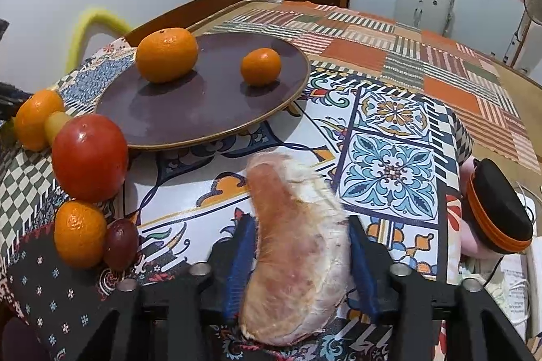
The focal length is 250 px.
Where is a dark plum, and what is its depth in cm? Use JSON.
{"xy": [120, 243], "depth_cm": 9.7}
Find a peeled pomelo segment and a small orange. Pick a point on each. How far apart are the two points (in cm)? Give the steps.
Peeled pomelo segment: at (295, 258), depth ≈ 9.3 cm
Small orange: at (261, 66), depth ≈ 18.2 cm
Gap in the image plane ≈ 11.5 cm
Depth gap = 18.2 − 9.3 = 8.9 cm
Total distance = √(gap in the image plane² + depth gap²) = √(11.5² + 8.9²) = 14.5 cm
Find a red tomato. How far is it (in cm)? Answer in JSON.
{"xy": [89, 156], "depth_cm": 9.0}
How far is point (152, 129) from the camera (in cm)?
16.2
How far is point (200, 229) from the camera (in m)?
0.126
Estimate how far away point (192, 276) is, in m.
0.071
